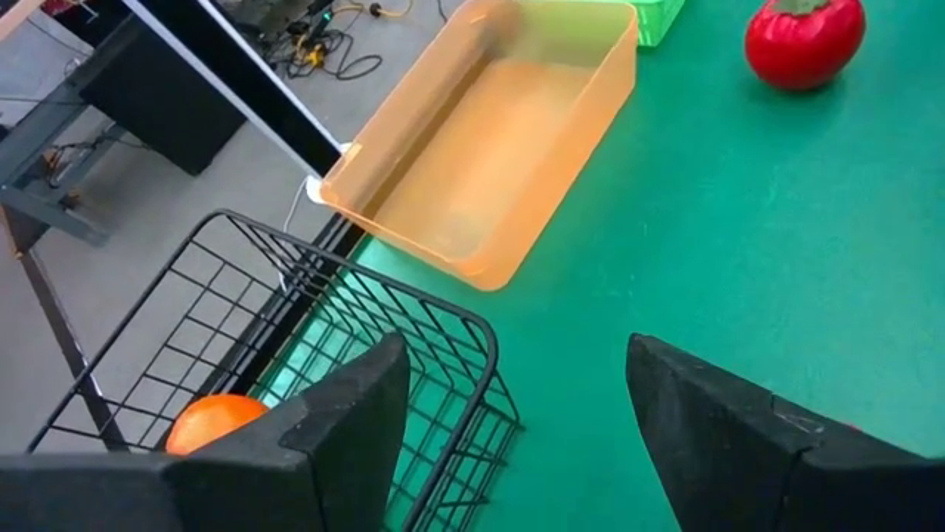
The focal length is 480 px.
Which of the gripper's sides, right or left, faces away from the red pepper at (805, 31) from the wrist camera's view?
left

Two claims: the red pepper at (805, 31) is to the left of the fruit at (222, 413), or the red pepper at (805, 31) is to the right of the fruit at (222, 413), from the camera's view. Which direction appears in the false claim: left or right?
left

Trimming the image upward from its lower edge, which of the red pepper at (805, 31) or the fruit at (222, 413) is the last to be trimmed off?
the red pepper

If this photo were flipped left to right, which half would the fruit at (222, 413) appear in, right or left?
right

